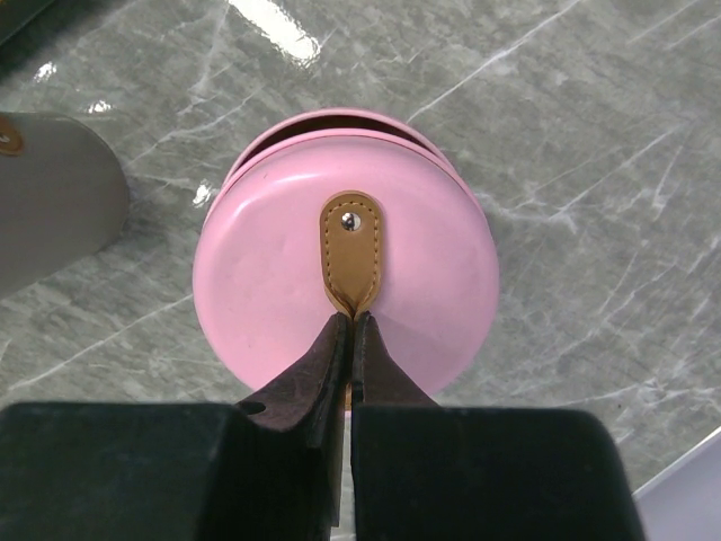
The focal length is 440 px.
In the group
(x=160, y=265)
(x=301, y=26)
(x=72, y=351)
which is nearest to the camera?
(x=301, y=26)

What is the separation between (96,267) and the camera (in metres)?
0.34

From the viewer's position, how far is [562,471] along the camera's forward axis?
0.100 feet

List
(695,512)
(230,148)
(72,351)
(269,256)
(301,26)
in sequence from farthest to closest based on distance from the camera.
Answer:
(695,512), (72,351), (230,148), (301,26), (269,256)

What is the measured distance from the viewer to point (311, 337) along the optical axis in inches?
6.01

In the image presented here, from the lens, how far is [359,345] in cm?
11.2

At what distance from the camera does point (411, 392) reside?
0.08m

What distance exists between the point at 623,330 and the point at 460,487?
388mm

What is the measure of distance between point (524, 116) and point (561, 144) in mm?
34

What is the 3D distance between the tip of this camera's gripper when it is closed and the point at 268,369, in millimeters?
36

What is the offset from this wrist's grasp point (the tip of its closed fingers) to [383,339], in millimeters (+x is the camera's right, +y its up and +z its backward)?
(10, -6, -1)

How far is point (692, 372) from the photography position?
37.3cm

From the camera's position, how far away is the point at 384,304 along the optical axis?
144 mm

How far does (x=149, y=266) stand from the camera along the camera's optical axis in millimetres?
338

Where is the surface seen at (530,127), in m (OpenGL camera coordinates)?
(0.112, 0.098, -0.307)

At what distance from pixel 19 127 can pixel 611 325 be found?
1.404ft

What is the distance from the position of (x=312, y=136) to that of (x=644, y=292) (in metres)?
0.32

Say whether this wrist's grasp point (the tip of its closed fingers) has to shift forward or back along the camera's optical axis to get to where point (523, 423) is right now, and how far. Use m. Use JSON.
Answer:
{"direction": "back", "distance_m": 0.116}

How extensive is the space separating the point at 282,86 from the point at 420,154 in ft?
0.64

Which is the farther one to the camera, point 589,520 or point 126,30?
point 126,30

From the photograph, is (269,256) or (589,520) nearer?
(589,520)

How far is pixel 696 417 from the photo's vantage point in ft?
1.27

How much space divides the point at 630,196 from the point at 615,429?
210 mm

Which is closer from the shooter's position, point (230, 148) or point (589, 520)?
point (589, 520)

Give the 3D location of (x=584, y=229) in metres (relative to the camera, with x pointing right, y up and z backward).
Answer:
(0.162, 0.029, -0.331)

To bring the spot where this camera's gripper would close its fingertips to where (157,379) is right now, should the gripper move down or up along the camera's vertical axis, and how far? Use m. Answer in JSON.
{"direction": "down", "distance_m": 0.075}

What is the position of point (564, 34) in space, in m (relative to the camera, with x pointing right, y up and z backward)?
(0.129, 0.153, -0.288)
